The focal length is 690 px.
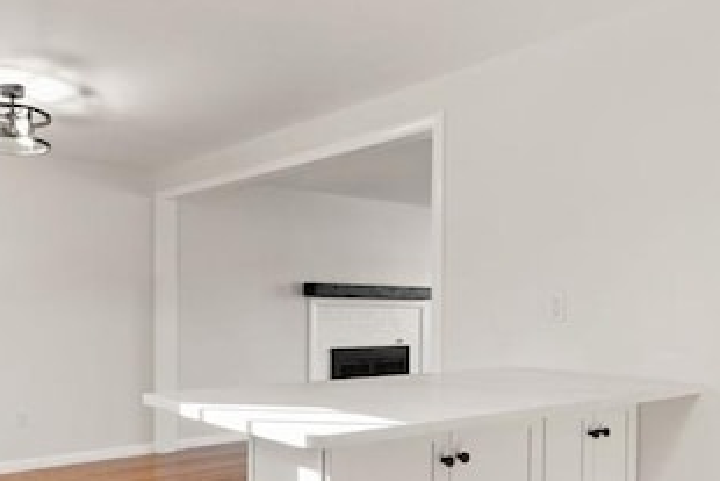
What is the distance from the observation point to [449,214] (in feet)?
11.7

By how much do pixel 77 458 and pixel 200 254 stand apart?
2000mm

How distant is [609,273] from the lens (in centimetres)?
298

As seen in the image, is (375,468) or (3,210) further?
(3,210)

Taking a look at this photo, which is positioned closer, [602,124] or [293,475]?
[293,475]

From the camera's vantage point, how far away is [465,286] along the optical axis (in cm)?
347

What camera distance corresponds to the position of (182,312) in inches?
226

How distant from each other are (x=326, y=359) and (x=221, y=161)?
95.6 inches

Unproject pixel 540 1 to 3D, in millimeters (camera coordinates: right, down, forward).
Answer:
(647, -887, 2852)

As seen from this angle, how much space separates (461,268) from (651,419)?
3.51 feet

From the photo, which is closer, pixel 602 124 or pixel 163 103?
pixel 602 124

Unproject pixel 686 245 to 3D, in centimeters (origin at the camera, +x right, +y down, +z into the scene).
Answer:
(117, 3, 279)

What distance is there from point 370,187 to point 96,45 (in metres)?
3.75

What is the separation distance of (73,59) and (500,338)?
7.81ft

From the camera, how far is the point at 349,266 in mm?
6986

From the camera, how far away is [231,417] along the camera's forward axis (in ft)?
5.69

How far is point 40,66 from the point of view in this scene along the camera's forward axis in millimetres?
3177

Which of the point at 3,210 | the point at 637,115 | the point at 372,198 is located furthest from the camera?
the point at 372,198

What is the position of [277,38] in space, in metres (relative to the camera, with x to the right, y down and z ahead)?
(-0.37, -0.86, 3.05)

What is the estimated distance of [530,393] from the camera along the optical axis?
2392 millimetres

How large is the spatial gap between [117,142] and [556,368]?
3.29m

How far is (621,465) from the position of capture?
2751 mm

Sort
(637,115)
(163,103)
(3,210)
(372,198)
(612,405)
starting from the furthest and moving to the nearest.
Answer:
(372,198), (3,210), (163,103), (637,115), (612,405)
